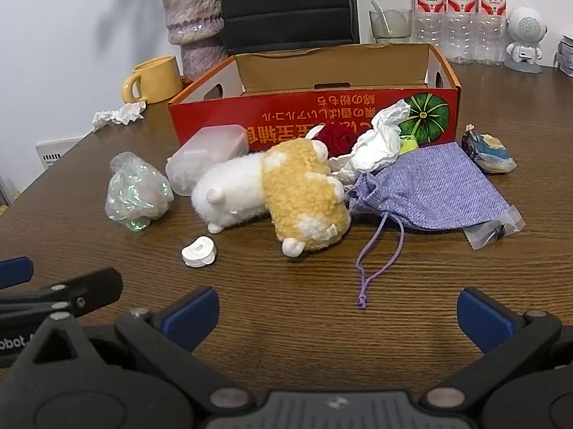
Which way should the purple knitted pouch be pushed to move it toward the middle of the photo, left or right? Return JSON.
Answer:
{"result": "left"}
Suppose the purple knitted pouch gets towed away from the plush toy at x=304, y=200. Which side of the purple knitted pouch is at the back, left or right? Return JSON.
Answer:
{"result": "left"}
